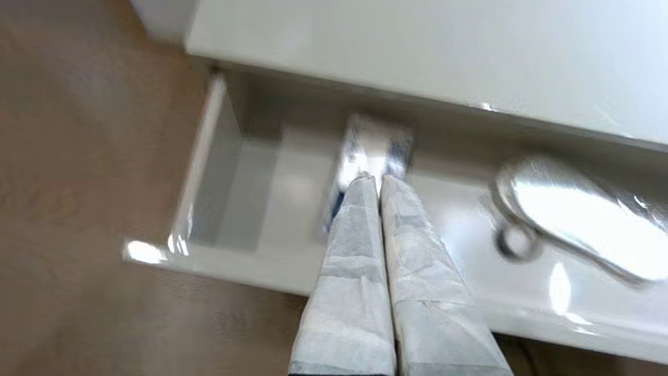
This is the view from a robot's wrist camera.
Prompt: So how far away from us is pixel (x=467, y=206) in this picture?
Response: approximately 0.670 meters

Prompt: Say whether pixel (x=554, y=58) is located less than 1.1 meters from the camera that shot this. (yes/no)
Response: yes

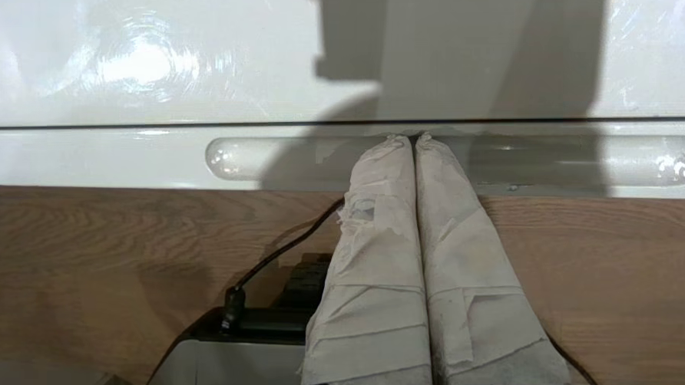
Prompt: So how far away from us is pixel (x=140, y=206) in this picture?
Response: approximately 0.887 meters

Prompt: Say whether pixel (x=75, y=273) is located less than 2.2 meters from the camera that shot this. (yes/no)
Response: yes

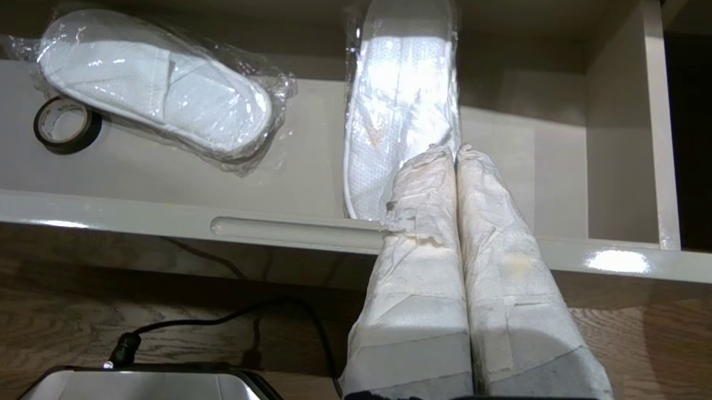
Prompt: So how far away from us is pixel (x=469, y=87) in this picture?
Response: approximately 0.483 meters

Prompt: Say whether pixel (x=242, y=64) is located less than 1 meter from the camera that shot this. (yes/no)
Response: yes

